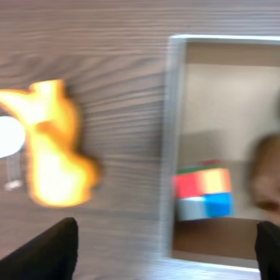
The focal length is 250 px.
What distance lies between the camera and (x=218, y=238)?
9.58 inches

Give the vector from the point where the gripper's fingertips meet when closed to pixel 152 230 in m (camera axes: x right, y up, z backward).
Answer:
(0.006, -0.080, -0.224)

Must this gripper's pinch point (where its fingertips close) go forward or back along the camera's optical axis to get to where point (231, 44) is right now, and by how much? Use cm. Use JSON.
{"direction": "forward", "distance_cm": 10.0}

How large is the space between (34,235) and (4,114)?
6.53 inches

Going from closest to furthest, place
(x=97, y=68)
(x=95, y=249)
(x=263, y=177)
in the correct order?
(x=263, y=177)
(x=97, y=68)
(x=95, y=249)

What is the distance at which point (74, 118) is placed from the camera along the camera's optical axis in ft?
0.96

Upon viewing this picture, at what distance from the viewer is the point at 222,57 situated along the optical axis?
0.25m

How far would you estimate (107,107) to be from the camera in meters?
0.32

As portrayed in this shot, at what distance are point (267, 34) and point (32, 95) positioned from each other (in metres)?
0.26

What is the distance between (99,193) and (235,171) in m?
0.17

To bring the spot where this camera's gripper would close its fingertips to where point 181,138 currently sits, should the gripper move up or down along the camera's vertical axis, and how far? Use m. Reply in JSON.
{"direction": "up", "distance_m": 0.036}

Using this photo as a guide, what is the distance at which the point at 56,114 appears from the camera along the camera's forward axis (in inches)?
10.86

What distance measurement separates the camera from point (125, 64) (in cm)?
30.6

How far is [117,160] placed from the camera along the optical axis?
32.0 cm

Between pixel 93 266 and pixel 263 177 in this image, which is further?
pixel 93 266

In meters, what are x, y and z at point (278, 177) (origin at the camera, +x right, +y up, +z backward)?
(0.122, -0.033, -0.209)

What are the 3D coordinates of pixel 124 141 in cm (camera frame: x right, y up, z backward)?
(-1.8, -0.1, -31.6)

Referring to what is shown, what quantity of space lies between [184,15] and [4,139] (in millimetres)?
267

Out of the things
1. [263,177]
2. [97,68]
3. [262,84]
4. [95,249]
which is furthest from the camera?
[95,249]

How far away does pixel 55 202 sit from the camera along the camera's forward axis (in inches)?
11.04

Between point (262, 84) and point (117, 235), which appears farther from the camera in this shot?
point (117, 235)

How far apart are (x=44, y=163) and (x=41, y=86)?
0.265ft

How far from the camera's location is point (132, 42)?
30.2 centimetres

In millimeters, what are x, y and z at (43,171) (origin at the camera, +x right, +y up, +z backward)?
(-99, -33, -275)

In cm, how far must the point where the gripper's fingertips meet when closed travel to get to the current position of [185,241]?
16.1

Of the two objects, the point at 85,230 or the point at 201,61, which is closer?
the point at 201,61

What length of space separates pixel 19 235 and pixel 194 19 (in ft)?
1.18
